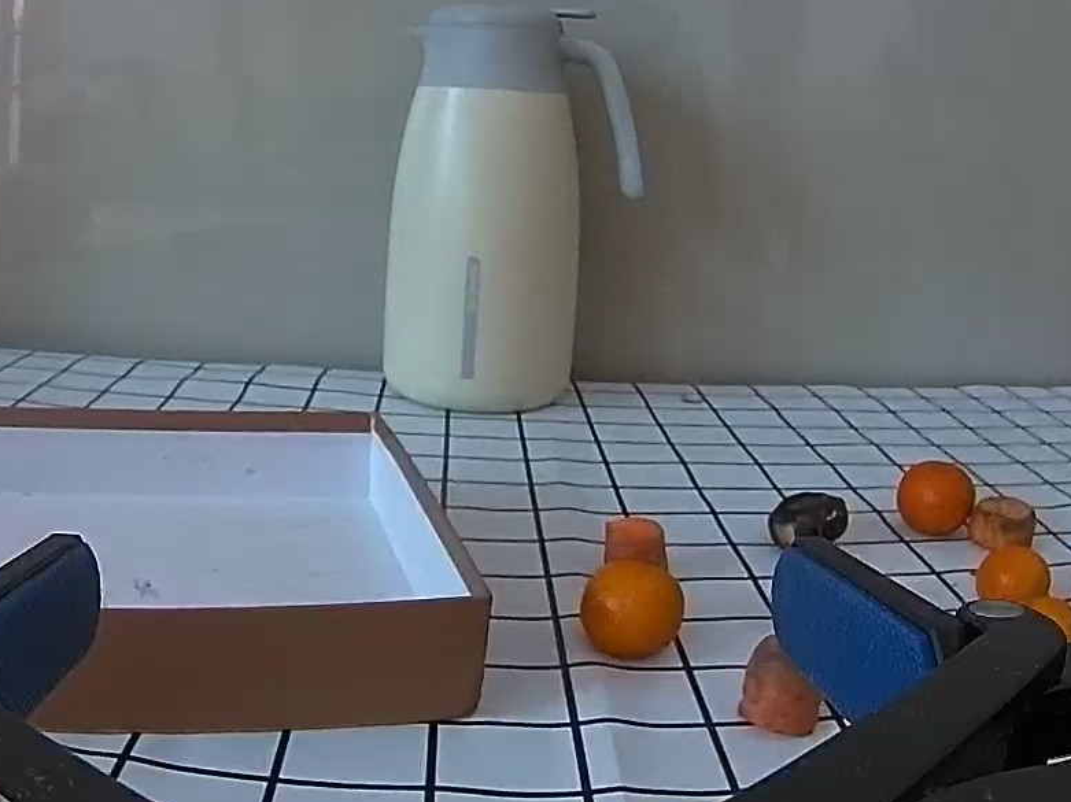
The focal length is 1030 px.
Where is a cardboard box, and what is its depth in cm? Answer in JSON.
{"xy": [284, 566], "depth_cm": 42.5}
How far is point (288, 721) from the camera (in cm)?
30.6
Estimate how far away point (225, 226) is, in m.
0.79
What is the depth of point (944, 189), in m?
0.77
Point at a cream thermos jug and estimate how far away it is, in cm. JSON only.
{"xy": [482, 239], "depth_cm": 66.1}
